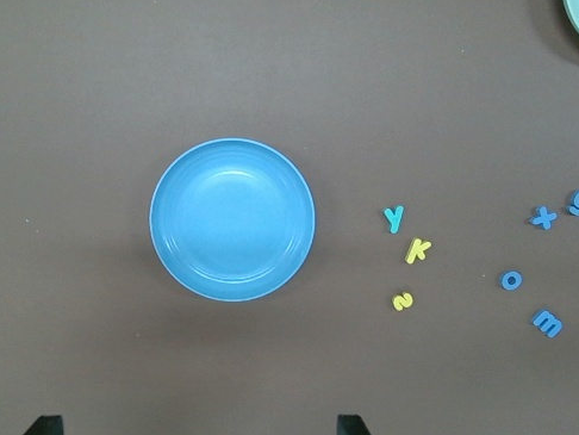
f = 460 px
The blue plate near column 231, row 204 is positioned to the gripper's right.
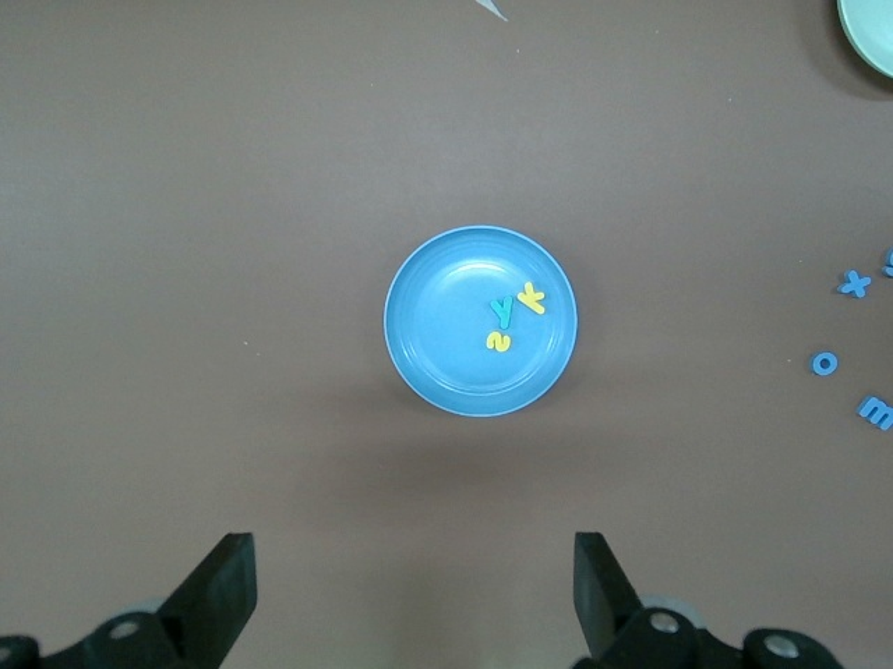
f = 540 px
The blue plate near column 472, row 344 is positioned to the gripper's right.
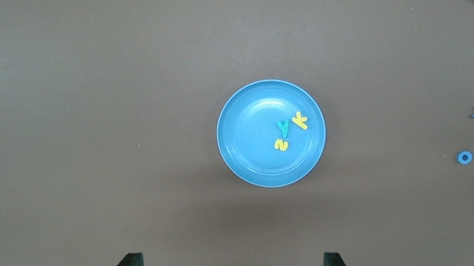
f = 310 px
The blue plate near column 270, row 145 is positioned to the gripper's right.
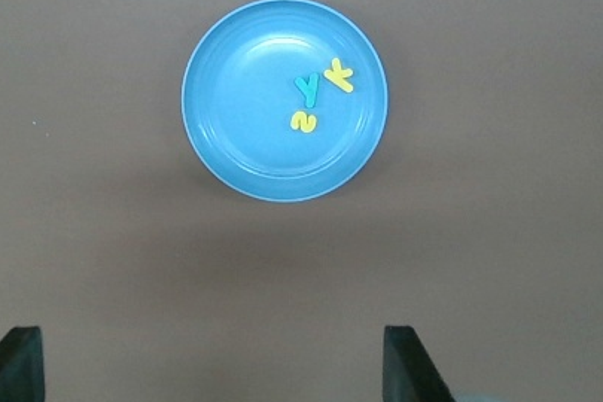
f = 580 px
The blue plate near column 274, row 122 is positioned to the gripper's right.
